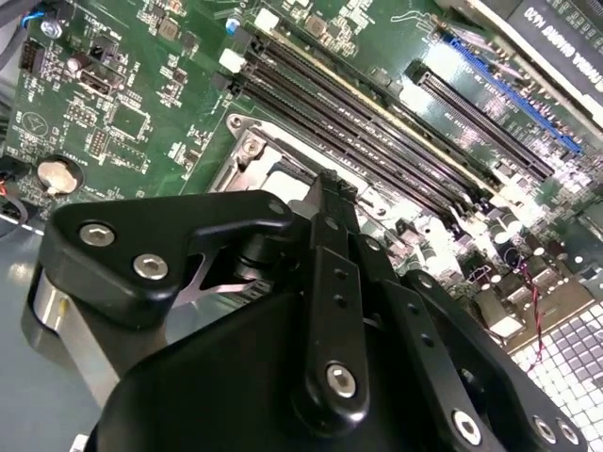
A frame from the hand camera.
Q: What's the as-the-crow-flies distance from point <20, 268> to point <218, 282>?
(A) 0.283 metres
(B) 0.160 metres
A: (B)
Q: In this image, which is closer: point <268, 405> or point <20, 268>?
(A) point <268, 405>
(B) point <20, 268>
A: (A)
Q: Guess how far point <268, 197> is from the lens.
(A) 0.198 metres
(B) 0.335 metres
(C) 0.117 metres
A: (C)
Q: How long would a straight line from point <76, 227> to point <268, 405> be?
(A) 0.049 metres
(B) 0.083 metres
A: (A)
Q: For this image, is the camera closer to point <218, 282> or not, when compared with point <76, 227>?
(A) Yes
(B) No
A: (B)
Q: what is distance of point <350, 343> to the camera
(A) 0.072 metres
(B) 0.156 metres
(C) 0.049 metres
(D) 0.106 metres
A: (A)
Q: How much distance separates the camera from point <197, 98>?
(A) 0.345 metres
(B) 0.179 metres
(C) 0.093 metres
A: (B)
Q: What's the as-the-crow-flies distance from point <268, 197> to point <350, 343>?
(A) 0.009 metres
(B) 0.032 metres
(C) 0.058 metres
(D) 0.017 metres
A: (C)
